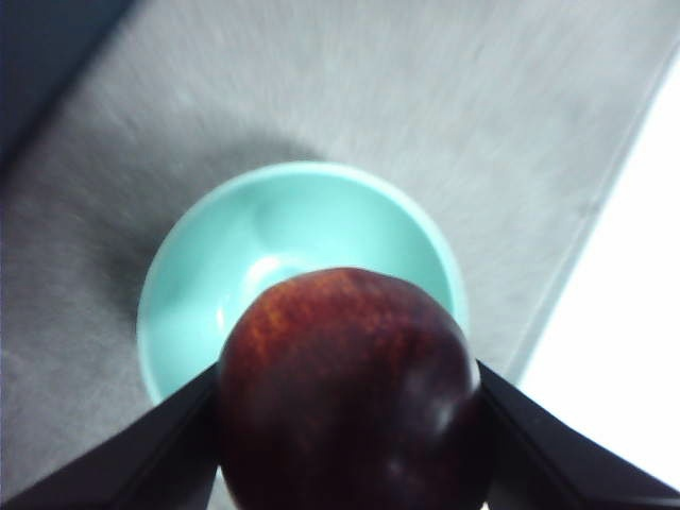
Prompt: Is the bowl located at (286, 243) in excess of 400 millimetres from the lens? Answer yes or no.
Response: No.

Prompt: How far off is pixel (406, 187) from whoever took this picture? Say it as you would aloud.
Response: Two hundred fifty-two millimetres.

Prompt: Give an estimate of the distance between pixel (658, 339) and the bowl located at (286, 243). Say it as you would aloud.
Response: Two hundred thirty-one millimetres.

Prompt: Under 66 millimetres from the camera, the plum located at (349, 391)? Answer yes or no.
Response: No.

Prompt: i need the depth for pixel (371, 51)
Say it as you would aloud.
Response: Two hundred forty-nine millimetres.

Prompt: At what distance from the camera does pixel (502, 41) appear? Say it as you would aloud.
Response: Two hundred sixty-nine millimetres.

